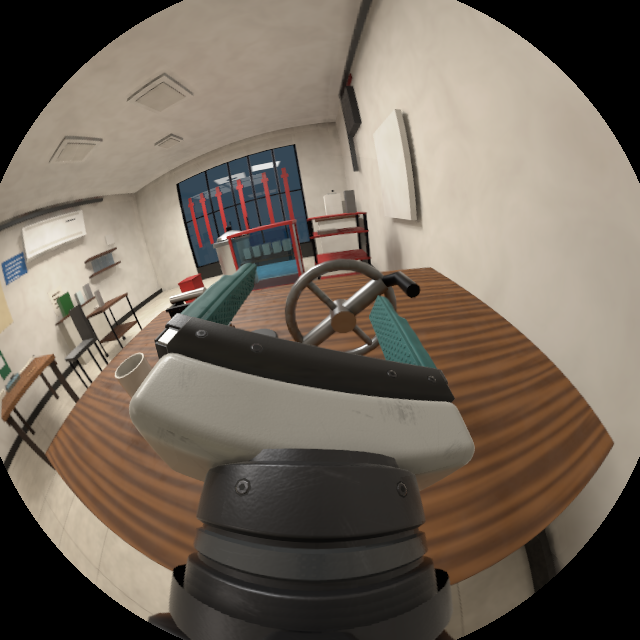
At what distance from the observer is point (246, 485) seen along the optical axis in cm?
2.9

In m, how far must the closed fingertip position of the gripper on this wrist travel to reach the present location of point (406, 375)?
0.124

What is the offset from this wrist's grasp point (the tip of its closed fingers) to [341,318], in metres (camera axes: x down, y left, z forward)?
(0.023, -0.030, 0.069)

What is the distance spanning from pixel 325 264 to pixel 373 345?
134 millimetres

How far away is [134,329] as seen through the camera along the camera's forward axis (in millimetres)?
2818

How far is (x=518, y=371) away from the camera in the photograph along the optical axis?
0.247 metres

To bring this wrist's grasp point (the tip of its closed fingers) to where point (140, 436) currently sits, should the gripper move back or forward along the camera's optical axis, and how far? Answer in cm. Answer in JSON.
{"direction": "forward", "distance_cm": 5.6}

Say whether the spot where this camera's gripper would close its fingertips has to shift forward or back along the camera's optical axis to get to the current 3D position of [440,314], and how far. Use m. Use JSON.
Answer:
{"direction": "forward", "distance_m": 0.268}

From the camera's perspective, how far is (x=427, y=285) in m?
0.608

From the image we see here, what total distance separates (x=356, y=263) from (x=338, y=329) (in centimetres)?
8.4

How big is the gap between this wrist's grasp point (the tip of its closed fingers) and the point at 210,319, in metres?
0.106

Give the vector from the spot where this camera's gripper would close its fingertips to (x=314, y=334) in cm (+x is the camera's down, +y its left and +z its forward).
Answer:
(4.4, 0.3, 9.1)

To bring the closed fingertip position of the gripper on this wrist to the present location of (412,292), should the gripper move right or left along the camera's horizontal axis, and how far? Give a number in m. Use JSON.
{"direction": "right", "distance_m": 0.095}

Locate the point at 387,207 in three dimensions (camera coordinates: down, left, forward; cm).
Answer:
(-106.7, -64.0, 172.2)

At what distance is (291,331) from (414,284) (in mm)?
164

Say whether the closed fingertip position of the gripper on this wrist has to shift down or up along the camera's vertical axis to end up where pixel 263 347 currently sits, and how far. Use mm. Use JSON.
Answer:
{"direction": "down", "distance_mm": 35}

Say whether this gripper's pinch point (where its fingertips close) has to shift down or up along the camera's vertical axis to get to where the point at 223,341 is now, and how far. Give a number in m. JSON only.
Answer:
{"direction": "down", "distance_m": 0.033}

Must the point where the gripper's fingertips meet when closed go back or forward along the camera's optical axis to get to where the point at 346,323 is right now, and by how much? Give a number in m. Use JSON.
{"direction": "forward", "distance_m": 0.073}

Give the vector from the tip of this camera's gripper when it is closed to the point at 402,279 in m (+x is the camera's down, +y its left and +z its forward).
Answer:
(-0.017, -0.090, 0.021)

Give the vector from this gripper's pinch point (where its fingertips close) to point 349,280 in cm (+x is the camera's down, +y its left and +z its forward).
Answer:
(-11.6, -10.9, 55.0)
